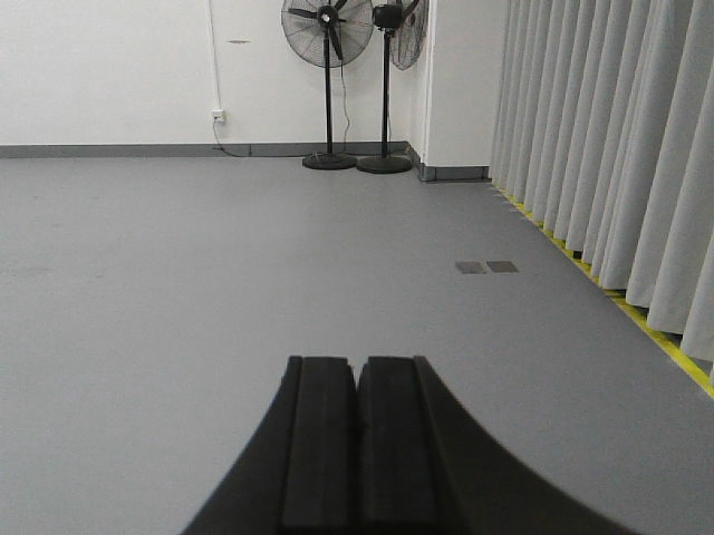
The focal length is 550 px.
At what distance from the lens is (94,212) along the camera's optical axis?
302.6 cm

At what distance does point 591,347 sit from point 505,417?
49.3cm

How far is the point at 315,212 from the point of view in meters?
3.013

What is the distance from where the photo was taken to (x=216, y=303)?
207.1 cm

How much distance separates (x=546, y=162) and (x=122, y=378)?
2.030m

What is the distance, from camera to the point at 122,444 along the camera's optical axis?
4.601 feet

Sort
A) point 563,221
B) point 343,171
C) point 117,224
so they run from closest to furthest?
point 563,221
point 117,224
point 343,171

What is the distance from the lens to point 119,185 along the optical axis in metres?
3.461

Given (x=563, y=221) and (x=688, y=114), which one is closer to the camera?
(x=688, y=114)

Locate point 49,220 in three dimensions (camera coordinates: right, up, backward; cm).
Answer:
(-159.0, 15.2, -290.3)

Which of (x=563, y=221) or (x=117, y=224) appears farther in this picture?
(x=117, y=224)

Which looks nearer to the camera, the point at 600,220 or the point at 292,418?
the point at 292,418

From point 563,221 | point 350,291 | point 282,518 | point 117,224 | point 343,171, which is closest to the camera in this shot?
point 282,518

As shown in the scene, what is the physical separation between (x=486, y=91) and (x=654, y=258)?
1.773 meters

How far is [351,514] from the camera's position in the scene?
0.090 metres

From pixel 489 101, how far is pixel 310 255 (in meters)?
1.625

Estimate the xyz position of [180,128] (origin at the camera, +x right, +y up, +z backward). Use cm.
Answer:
(-129.3, 88.7, -409.0)

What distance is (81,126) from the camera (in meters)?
4.057

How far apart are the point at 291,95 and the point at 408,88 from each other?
0.845 m

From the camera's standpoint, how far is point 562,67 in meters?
2.460

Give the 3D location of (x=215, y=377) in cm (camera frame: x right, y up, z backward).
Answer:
(-41.7, -38.1, -165.3)

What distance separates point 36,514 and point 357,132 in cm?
333.2

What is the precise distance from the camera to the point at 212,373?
167.1cm
